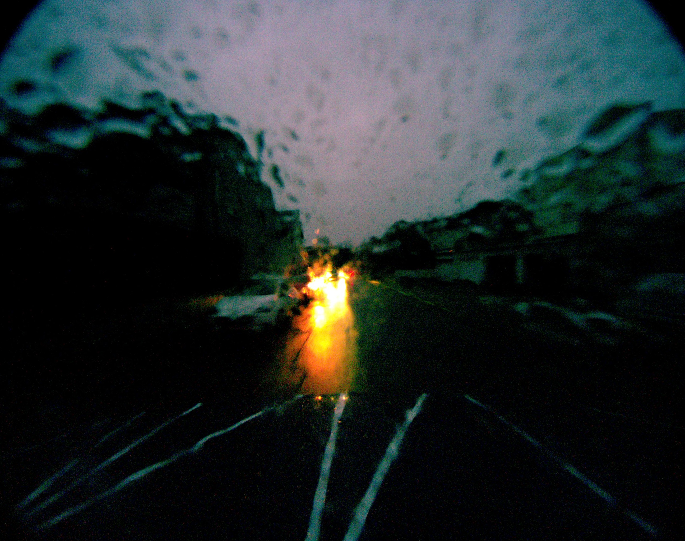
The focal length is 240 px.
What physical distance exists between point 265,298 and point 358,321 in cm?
329

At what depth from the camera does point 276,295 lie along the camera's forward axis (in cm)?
662

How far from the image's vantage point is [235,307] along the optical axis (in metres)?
5.90

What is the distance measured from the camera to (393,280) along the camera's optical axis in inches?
958

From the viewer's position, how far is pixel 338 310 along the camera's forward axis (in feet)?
32.3

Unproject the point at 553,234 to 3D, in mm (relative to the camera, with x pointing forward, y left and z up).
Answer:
(20792, -18092, 3316)

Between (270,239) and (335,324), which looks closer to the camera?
(335,324)

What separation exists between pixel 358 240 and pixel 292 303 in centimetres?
4702

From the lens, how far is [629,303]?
4045 millimetres

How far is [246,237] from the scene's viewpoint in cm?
1477

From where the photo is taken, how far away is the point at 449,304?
10.6 meters

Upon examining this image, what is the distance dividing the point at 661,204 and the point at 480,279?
15.0 m

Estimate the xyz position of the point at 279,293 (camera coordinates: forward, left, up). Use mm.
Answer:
(6876, 1829, -565)

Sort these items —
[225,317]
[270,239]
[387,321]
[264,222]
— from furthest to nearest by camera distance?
[270,239], [264,222], [387,321], [225,317]

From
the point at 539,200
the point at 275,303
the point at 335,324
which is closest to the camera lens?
the point at 275,303

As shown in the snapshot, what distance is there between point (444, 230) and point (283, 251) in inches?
841

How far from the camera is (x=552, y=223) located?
20.8 meters

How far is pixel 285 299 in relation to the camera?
680 cm

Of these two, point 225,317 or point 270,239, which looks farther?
point 270,239

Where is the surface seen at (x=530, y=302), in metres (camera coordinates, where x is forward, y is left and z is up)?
(10.97, -8.50, -1.34)

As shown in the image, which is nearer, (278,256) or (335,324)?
(335,324)

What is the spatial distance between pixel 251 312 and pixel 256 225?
40.0 feet

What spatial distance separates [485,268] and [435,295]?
5.71 metres
